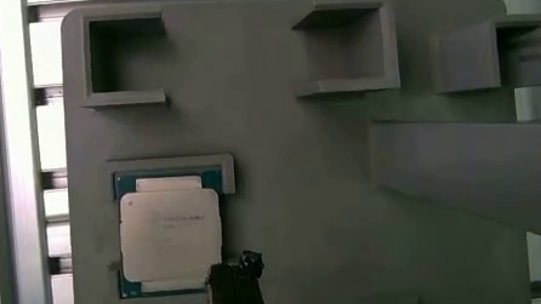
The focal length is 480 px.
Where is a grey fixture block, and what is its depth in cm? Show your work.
Pixel: (507, 51)
Edges: (492, 19), (497, 86)
Span in pixels = √((497 − 492)² + (86 − 19)²) = 67 px
Physical span ≈ 2.8 cm
Distance = focal length × physical span / span in pixels = 480 × 2.8 / 67 = 20.1 cm
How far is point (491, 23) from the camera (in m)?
0.20
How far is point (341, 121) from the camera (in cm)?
22.9
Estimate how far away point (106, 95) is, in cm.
18.5
